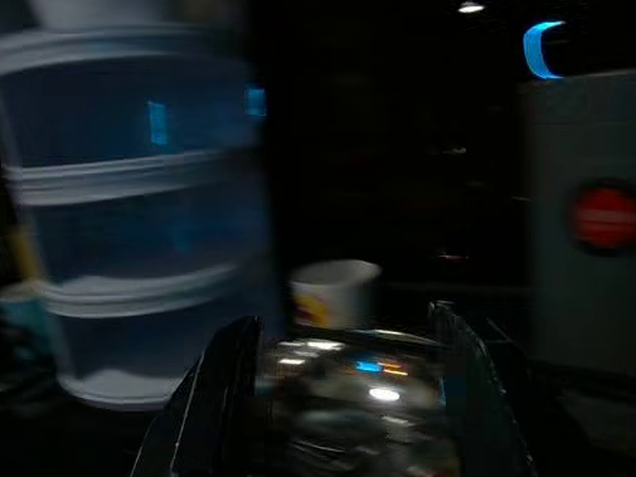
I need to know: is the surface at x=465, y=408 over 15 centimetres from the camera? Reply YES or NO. NO
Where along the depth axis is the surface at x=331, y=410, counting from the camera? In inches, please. 12.6 inches
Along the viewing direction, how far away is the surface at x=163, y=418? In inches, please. 2.9 inches
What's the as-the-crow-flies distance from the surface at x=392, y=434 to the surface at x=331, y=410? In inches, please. 1.8 inches
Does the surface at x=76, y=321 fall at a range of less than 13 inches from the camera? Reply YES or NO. NO
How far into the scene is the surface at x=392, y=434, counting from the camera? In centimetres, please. 29.3 centimetres
